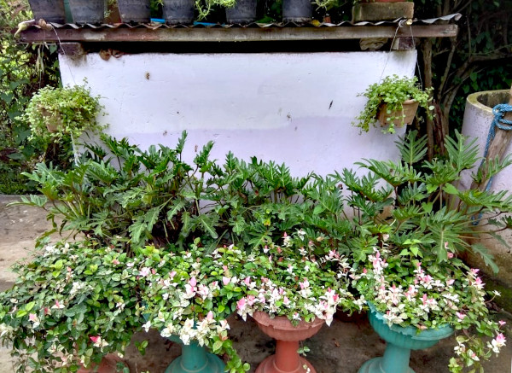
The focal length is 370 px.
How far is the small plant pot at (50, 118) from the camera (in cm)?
281.5
